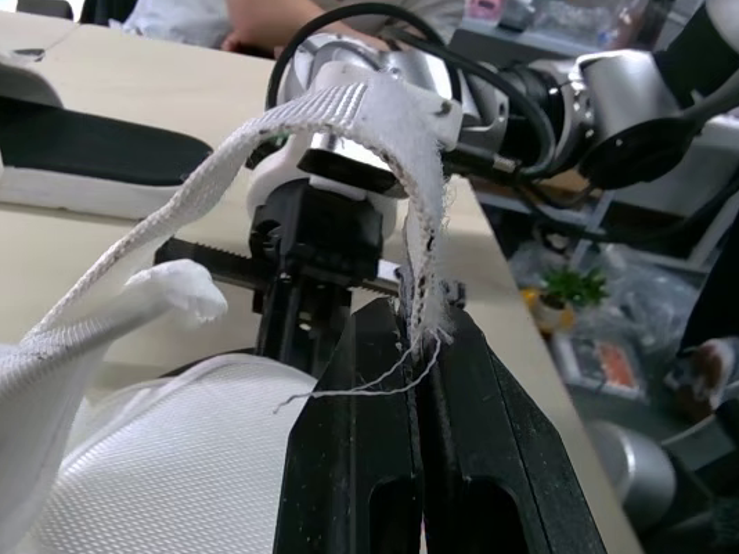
In camera coordinates, pixel (108, 497) has a depth of 0.115m.
As far as I can tell, pixel (136, 428) is 0.135m from the camera.
From the lens, pixel (263, 243) is about 0.226m away.
